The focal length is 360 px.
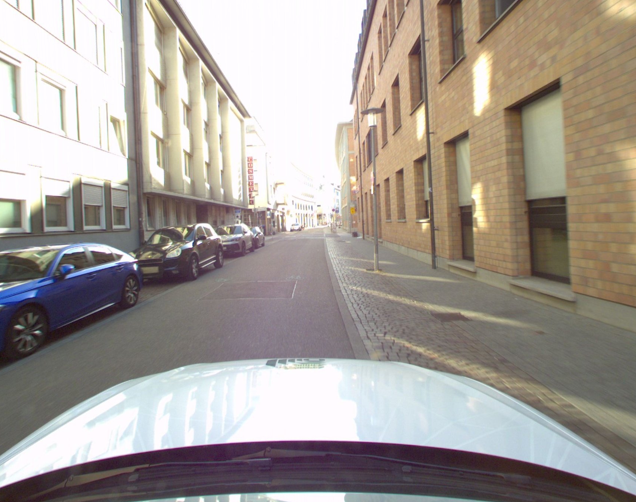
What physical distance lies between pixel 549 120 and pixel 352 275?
585 cm

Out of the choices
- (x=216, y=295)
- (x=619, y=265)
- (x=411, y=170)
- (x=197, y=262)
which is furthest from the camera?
(x=411, y=170)

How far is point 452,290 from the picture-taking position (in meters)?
7.82

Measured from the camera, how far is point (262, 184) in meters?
45.8

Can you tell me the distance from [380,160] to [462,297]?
542 inches

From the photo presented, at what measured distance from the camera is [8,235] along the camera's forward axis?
7.67 metres

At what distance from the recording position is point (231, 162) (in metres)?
28.1

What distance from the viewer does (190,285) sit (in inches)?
374

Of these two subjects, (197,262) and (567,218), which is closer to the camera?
(567,218)

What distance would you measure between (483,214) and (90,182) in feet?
36.3

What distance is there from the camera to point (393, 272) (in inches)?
422

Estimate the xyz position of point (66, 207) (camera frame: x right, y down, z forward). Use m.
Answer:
(-7.22, -1.21, 9.69)

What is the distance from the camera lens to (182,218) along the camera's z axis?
63.2ft

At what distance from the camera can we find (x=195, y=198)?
1925 cm

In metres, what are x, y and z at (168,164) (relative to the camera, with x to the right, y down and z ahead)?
(-7.56, -4.31, 17.34)

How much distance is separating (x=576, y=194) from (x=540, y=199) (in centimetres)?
172

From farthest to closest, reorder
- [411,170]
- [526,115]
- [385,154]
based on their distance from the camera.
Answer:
[385,154], [411,170], [526,115]

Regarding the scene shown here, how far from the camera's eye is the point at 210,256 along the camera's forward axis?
1221 cm

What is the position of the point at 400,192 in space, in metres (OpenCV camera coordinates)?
(3.55, -2.56, 16.00)

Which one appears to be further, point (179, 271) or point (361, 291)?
point (179, 271)

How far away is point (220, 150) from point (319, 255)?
16.2 metres

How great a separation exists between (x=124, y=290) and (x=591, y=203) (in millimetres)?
7859

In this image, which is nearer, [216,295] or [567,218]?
[567,218]
